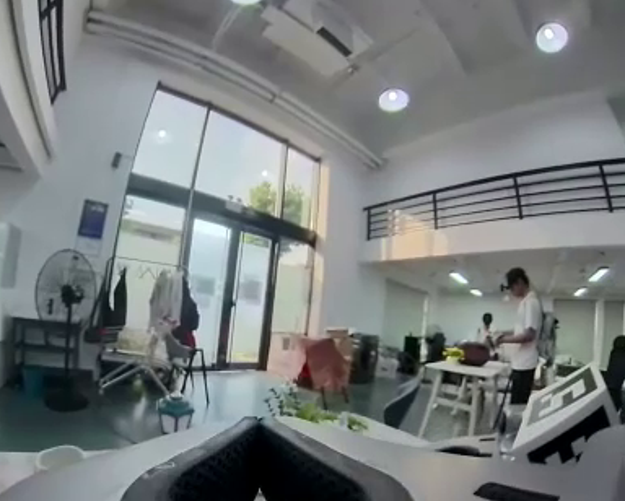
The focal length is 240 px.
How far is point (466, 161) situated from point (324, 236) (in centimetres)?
344.6

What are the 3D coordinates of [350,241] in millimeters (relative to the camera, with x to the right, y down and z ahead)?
(881, -211, 5852)

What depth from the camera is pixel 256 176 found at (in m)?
4.64

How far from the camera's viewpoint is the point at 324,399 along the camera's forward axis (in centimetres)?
288.8

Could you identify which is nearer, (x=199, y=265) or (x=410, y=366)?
(x=199, y=265)

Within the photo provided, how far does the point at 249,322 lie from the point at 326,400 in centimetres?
190.0

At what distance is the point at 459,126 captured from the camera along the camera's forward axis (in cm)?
517.2

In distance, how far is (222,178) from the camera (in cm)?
407.8

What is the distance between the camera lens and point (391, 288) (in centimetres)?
657.0

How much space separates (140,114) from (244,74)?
6.200ft

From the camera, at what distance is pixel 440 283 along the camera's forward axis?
22.165 ft

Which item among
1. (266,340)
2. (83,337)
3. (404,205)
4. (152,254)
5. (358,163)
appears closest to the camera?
(83,337)

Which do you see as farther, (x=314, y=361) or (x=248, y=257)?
(x=248, y=257)

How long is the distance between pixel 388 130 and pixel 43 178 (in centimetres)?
703.1

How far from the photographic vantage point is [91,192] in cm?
236.9

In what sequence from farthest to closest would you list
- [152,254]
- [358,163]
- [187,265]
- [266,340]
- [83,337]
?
1. [358,163]
2. [266,340]
3. [187,265]
4. [152,254]
5. [83,337]

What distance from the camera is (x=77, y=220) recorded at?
219.2 centimetres

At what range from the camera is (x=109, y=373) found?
1.89 m

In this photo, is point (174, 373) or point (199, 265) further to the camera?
point (199, 265)

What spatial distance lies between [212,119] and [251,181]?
1.35 metres

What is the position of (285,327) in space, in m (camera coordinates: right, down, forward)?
(-0.496, 1.512, 4.665)

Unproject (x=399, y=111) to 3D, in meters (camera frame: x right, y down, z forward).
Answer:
(2.147, -3.334, 5.775)

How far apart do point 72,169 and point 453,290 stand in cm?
836.4
